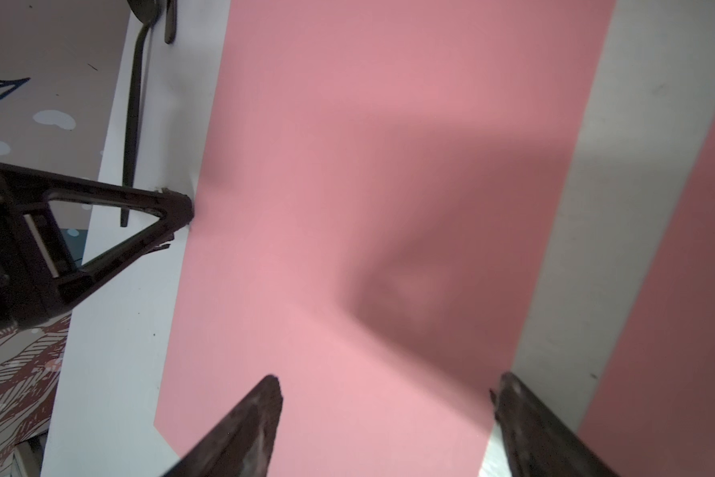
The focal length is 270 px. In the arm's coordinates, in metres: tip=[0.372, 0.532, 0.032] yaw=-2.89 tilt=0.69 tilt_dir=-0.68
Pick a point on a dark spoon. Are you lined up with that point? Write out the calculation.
Dark spoon: at (150, 11)
Going straight down, the gripper lands at: (407, 368)
Gap right in the picture ≈ -0.212 m
Gap up in the picture ≈ 0.219 m
Picture right, in the arm's axes = (cos(yaw), sin(yaw)) = (cos(-2.89), sin(-2.89)) = (-0.969, -0.249)
Picture up, in the arm's axes = (-sin(yaw), cos(yaw)) = (0.249, -0.969)
Move = gap right * picture right + gap up * picture up = -0.212 * (-0.969, -0.249) + 0.219 * (0.249, -0.969) = (0.260, -0.159) m
New position = tip + move = (0.372, 0.532) + (0.260, -0.159) = (0.632, 0.373) m
Distance to move = sqrt(0.260^2 + (-0.159)^2) = 0.305 m
Lined up (within 0.02 m)? 0.305 >= 0.02, so no
